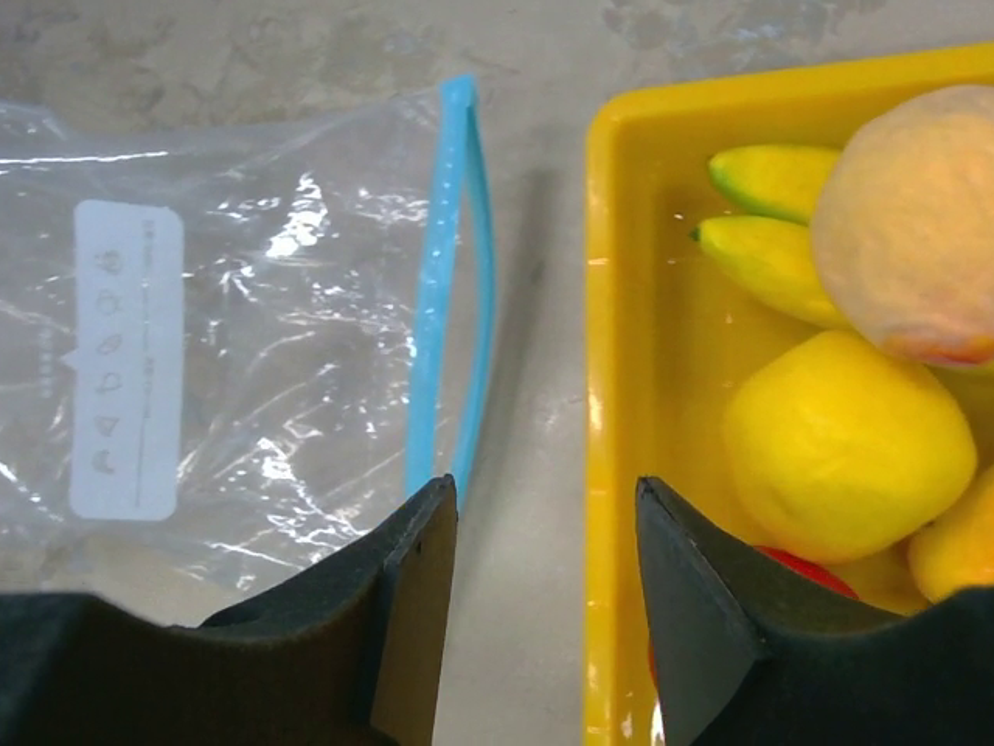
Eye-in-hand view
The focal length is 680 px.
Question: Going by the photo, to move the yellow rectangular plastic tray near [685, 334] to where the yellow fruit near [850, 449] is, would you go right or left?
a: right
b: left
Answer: a

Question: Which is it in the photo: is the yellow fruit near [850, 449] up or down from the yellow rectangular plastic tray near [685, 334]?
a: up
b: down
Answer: b

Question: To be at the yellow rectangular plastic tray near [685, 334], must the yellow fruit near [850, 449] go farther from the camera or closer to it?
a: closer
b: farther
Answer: b

